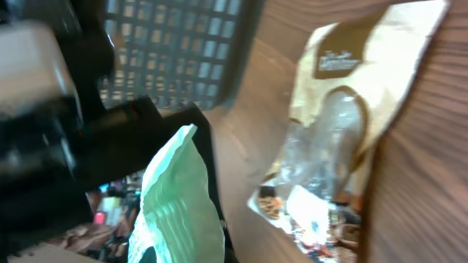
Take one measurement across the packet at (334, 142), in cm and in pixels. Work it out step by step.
Physical size ≈ 22.0 cm
Endpoints: (298, 247), (380, 11)
Size in pixels = √((380 - 298)² + (247 - 11)²) = 250 px
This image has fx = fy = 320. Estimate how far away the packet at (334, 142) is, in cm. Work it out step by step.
Distance = focal length × physical size / size in pixels = 320 × 22.0 / 250 = 28.2 cm
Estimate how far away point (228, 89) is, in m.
0.58
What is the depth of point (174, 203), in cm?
7.7
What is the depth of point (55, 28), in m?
0.10
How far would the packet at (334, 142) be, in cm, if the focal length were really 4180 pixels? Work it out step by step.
Distance = focal length × physical size / size in pixels = 4180 × 22.0 / 250 = 367.8 cm
